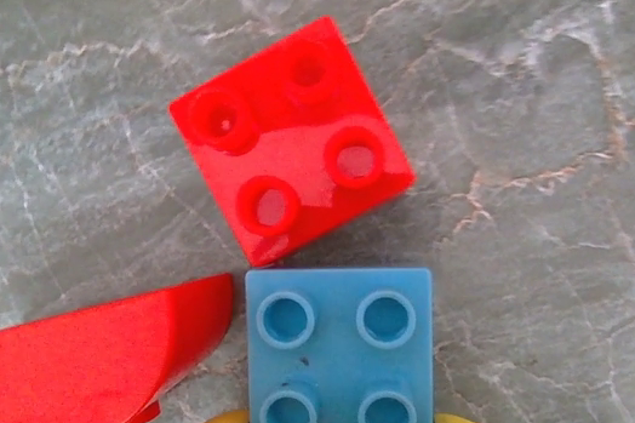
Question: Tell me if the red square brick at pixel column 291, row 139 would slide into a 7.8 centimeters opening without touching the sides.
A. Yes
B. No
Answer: A.

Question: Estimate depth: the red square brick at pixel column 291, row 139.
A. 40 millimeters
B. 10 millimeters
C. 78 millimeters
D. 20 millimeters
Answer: C.

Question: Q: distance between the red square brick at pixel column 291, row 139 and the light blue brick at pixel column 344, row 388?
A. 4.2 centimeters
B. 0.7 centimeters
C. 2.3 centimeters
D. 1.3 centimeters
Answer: A.

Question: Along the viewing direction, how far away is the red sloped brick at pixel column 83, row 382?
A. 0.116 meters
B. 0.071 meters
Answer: B.

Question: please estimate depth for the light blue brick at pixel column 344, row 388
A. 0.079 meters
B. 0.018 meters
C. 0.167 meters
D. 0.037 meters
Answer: A.

